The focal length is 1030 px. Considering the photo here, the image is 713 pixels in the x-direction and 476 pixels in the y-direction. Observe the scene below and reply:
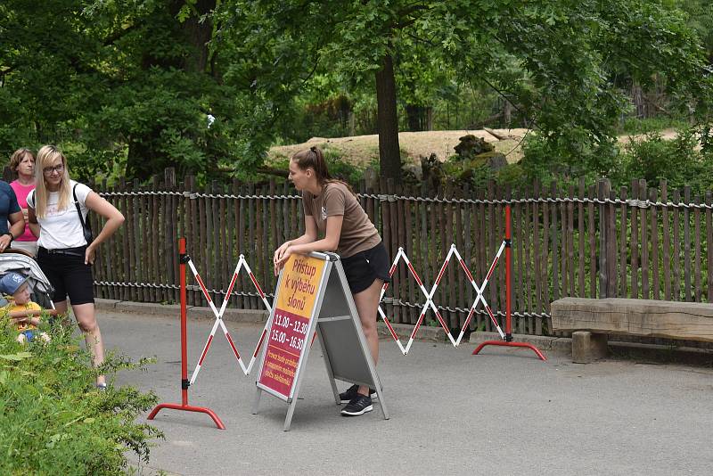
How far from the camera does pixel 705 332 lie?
894cm

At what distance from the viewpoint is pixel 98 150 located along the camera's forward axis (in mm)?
15250

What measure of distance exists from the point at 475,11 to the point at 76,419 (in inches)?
291

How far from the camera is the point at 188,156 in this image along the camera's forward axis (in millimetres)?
14594

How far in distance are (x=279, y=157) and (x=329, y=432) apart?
12.5m

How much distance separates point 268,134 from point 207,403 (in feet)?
20.0

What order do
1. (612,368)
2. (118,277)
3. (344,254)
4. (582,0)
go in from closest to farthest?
(344,254) → (612,368) → (582,0) → (118,277)

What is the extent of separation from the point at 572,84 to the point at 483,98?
17.3 m

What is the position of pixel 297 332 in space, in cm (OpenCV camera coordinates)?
(-43, 69, 753)

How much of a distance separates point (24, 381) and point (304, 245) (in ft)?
9.30

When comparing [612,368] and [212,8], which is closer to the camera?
[612,368]

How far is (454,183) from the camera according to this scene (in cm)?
1609

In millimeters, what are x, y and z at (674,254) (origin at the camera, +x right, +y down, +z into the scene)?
(3109, 161, 10094)

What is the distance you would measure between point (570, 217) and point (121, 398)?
6236 mm

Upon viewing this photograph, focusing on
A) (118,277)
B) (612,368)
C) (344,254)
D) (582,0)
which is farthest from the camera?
(118,277)

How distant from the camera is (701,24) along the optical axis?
24.2 m

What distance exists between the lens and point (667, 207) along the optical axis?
998cm

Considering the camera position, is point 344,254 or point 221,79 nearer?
point 344,254

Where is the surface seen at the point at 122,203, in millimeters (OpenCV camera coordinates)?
(-3246, -476, 14312)

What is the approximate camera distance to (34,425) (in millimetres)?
4336

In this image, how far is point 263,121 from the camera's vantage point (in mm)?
13766

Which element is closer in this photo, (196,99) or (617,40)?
(617,40)

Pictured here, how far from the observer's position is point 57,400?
15.9 ft
